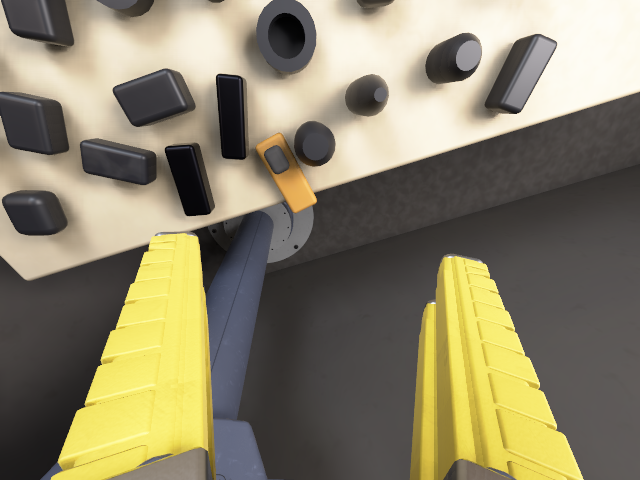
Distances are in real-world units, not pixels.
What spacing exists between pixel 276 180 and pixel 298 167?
52 mm

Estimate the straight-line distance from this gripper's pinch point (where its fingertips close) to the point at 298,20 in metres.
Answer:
0.456

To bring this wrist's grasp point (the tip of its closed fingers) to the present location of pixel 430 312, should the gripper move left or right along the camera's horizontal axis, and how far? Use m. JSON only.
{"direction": "right", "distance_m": 0.059}

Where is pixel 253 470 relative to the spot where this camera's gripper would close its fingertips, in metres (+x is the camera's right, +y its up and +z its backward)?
(-0.088, -0.285, -0.206)

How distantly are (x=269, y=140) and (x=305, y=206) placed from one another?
0.149 meters

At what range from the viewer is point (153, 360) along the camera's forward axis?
0.065 meters

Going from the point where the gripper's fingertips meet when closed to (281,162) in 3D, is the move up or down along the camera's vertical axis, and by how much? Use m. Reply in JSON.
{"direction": "up", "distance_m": 0.166}

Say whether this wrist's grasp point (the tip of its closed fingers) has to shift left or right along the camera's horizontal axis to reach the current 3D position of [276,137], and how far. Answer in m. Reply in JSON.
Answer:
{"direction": "left", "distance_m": 0.082}

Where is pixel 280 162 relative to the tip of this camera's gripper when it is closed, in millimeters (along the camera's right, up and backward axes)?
(-74, 166, -351)

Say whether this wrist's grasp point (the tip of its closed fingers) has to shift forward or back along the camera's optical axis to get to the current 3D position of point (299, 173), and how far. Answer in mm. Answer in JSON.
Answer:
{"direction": "forward", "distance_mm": 391}

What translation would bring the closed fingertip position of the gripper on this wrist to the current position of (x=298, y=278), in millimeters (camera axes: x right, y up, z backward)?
(-114, -184, -1257)

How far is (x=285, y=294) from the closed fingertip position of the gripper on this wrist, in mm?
1207

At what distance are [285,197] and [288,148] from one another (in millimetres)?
99

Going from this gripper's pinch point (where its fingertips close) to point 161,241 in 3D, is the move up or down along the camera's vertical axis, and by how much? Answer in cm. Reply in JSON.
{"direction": "up", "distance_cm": 2.0}

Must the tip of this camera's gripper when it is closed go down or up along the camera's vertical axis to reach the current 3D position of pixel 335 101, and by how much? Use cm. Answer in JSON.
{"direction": "up", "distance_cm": 28.5}

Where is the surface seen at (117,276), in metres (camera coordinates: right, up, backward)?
(-0.881, -0.159, -1.152)

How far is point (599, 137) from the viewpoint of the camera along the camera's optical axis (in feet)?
4.362

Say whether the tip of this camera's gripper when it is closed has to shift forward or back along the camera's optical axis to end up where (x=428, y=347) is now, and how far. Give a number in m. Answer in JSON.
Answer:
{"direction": "back", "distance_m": 0.026}

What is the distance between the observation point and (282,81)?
19.05 inches

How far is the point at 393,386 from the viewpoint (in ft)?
2.549
